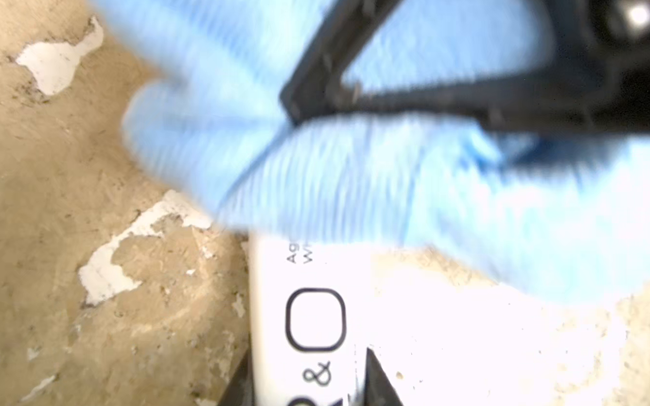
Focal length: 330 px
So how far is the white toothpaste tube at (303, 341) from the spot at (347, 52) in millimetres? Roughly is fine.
62 millimetres.
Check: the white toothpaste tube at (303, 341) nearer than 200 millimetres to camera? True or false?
True.
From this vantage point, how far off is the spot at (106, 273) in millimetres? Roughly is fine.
101 millimetres.
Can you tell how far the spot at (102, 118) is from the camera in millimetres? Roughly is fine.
108 millimetres.
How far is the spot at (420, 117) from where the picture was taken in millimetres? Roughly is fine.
71 millimetres.
